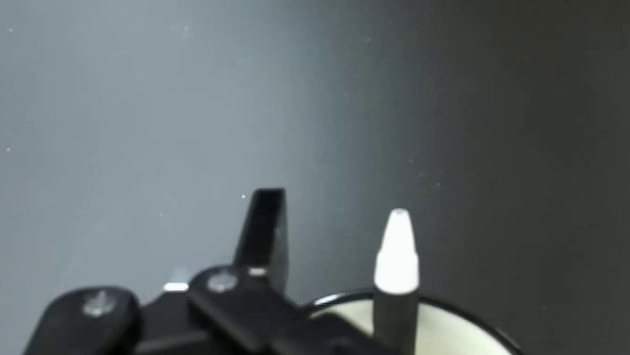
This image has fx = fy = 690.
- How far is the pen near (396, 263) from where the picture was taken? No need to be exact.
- ~16 centimeters
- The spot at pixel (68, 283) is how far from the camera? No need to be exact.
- ~27 centimeters
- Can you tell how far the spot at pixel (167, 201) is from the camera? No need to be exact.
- ~28 centimeters
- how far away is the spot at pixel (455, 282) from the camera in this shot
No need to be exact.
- ~27 centimeters
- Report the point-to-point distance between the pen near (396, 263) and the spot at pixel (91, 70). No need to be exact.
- ~19 centimeters
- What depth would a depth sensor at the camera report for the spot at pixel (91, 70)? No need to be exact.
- ~30 centimeters
